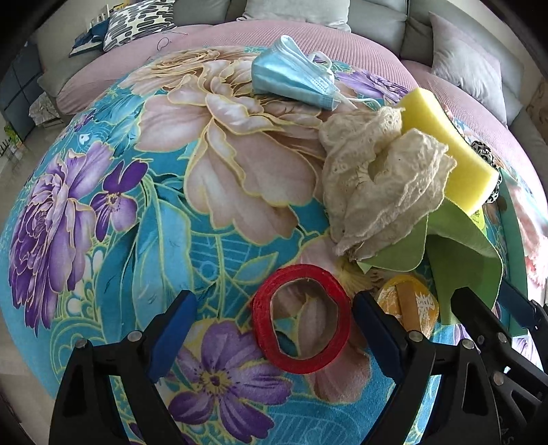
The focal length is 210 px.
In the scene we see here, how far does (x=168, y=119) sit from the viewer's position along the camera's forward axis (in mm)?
170

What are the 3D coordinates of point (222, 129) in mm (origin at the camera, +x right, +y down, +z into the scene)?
(-46, -96, 168)

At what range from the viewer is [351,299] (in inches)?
4.57

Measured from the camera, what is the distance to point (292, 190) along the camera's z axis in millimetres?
145

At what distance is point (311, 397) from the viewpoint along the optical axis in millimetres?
91

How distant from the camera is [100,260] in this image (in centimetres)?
11.4

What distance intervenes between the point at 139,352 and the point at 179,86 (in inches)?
10.67

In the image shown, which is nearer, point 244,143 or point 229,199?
point 229,199

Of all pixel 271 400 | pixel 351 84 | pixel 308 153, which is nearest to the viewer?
pixel 271 400

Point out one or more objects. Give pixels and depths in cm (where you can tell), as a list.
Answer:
- blue face mask (291,79): 15.8 cm
- cream lace cloth (384,185)
- orange packet (408,305): 9.7 cm
- red tape ring (298,274)

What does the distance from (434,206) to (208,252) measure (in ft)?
0.412

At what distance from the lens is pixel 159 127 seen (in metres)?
0.166

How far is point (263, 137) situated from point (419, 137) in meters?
0.124

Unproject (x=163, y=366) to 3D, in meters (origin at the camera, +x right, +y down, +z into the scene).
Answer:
(-0.045, 0.054, 0.066)

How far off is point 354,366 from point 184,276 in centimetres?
11.4

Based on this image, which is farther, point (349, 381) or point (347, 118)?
point (347, 118)

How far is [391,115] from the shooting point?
0.099 m

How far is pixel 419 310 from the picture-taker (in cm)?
9.5
